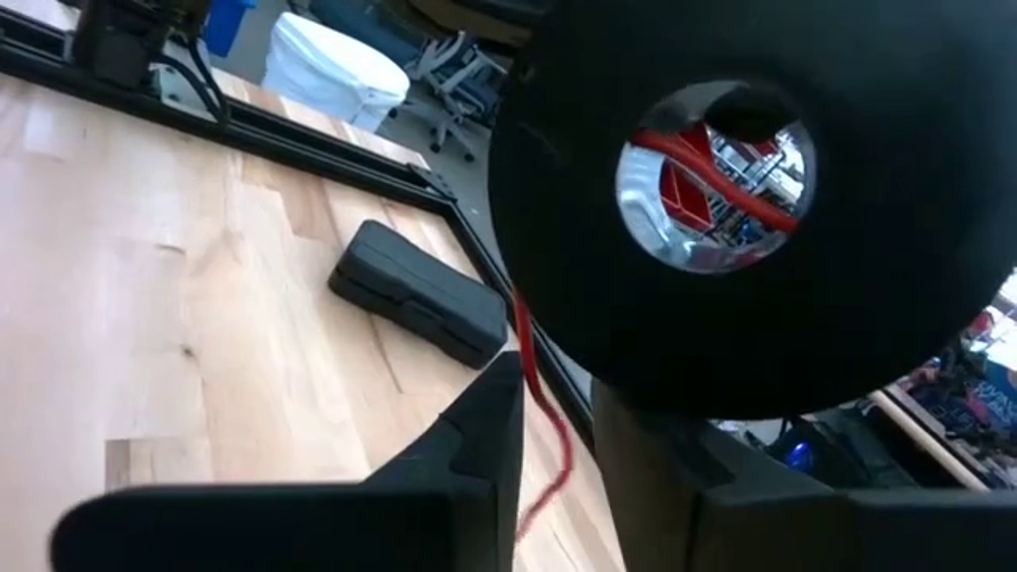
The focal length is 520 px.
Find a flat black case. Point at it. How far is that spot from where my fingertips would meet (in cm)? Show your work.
Where the fingertips would meet: at (561, 376), depth ≈ 10.9 cm
Flat black case: at (423, 294), depth ≈ 42.9 cm
Ahead = object depth - fingertip depth = 42.9 - 10.9 = 32.0 cm
Right of the fingertips ≈ -8.4 cm
Down from the fingertips ≈ -1.3 cm
Straight-line distance = √(ahead² + right² + down²) = √(32.0² + (-8.4)² + (-1.3)²) = 33.1 cm
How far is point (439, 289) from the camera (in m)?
0.449
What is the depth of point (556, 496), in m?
0.397
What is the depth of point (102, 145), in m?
0.387
